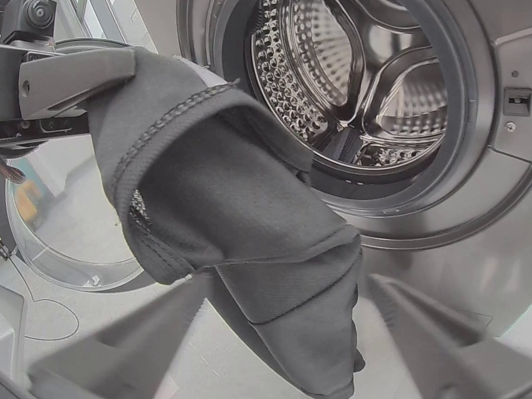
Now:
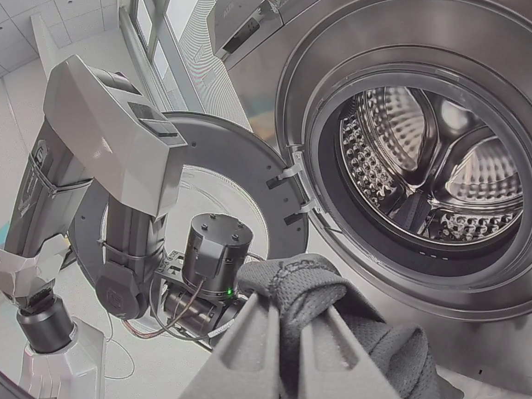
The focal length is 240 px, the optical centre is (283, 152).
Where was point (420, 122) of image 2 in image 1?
[347, 51]
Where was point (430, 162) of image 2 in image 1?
[359, 95]
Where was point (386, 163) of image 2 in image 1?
[313, 96]
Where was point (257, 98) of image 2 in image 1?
[160, 20]
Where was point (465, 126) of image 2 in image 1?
[393, 54]
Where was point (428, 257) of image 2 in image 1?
[355, 184]
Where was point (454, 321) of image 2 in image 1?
[384, 251]
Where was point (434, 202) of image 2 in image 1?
[366, 138]
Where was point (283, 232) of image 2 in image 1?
hidden
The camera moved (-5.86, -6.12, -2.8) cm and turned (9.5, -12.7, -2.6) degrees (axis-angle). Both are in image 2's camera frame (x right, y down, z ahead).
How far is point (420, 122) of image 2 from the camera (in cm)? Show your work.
In image 1: (347, 51)
Lens distortion: too large to triangulate
Depth by eye ≈ 49.8 cm
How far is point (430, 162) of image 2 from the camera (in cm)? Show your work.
In image 1: (359, 95)
Lens distortion: too large to triangulate
Depth by eye ≈ 52.4 cm
